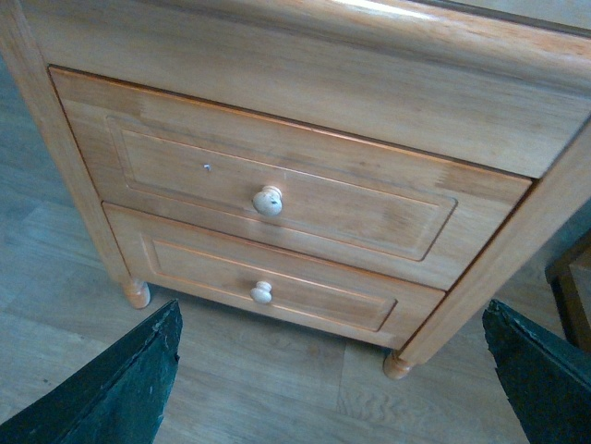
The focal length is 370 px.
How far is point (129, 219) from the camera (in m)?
0.401
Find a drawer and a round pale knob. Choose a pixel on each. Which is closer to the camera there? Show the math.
Drawer: at (208, 264), depth ≈ 43.1 cm
Round pale knob: at (268, 203), depth ≈ 31.0 cm
Compare the depths: 31.0 < 43.1
Closer to the camera: round pale knob
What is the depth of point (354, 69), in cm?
22.7
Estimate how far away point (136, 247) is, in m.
0.443
